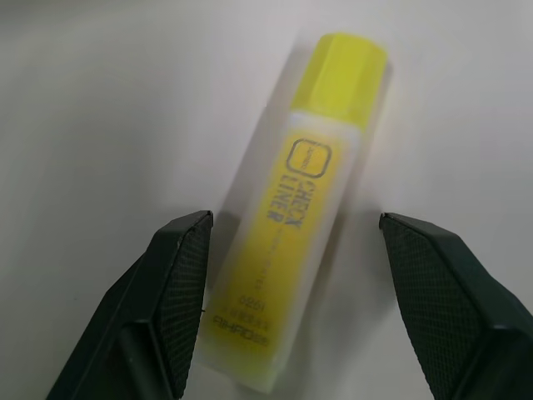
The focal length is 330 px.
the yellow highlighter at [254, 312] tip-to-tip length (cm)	10.5
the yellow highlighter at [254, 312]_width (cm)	2.2
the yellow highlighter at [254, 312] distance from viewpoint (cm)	8.2
